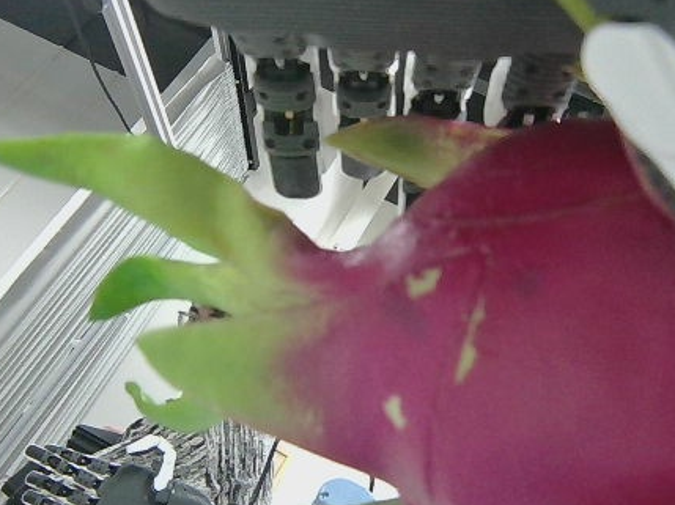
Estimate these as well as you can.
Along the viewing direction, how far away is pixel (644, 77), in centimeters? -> 6.4 centimeters.
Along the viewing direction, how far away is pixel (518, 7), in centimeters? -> 8.0 centimeters.
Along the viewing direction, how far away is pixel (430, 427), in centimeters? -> 8.8 centimeters.
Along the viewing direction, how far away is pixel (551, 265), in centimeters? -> 8.2 centimeters.
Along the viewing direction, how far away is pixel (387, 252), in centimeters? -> 9.6 centimeters.
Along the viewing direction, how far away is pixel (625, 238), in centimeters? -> 8.0 centimeters.
